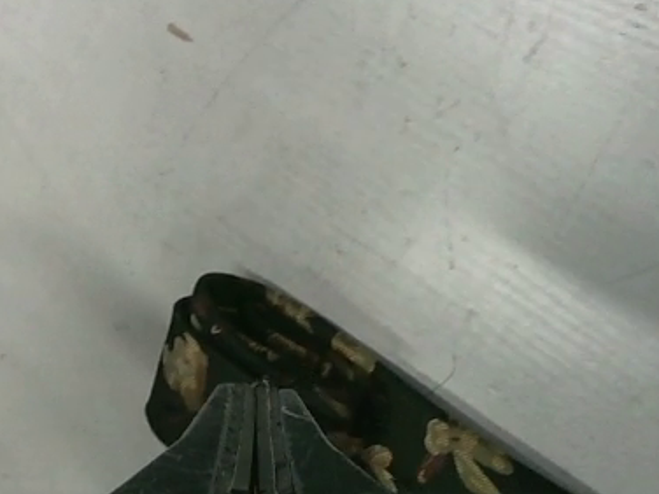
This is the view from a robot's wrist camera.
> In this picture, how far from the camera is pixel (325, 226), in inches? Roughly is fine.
~10 inches
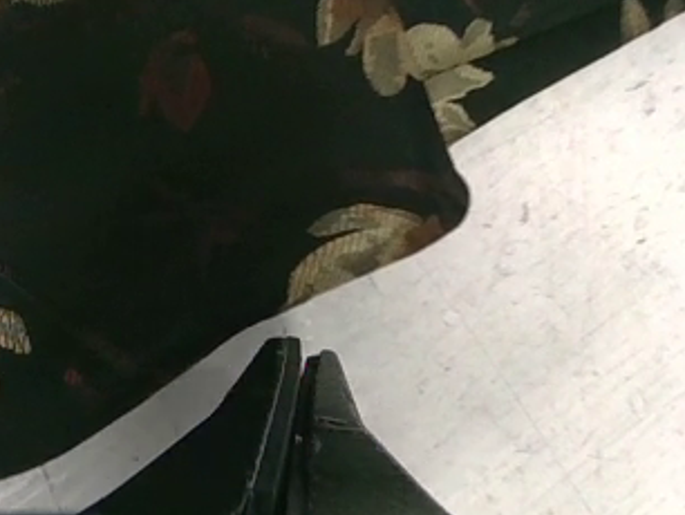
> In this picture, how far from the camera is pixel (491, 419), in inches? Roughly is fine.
~7 inches
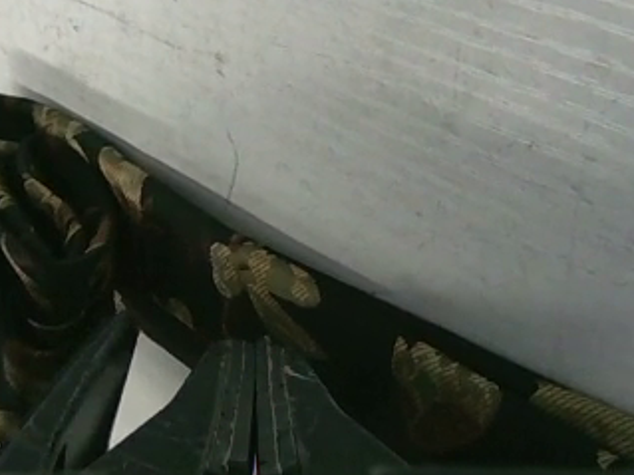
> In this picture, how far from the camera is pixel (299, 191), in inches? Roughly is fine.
~6 inches
